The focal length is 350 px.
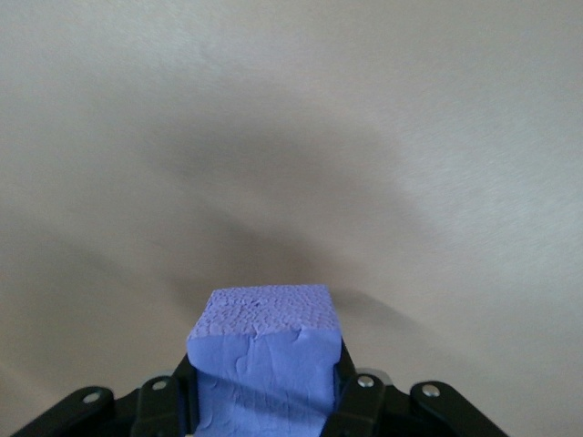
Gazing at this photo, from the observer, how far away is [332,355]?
12.3 cm

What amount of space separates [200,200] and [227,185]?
0.020 meters

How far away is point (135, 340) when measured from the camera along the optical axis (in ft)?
0.811

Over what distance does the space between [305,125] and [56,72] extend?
0.169 m

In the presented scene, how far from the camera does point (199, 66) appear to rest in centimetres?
20.9

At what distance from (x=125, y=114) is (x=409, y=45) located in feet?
0.573

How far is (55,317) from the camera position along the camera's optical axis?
0.845 feet

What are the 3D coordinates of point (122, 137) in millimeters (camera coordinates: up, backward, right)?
(53, -226, -110)

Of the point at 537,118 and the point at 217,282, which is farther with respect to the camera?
the point at 217,282

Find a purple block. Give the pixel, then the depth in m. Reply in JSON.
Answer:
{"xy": [265, 360], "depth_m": 0.121}

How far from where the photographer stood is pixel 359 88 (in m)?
0.194

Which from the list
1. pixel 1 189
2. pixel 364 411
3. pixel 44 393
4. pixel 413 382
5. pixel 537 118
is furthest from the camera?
pixel 44 393

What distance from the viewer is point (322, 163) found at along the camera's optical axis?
204 millimetres

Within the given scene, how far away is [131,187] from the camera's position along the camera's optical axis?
0.230 meters

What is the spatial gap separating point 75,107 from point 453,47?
0.232 metres

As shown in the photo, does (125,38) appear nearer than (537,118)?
No

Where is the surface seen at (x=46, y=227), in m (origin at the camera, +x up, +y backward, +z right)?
(-0.005, -0.247, -0.175)

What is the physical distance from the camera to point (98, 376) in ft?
0.847
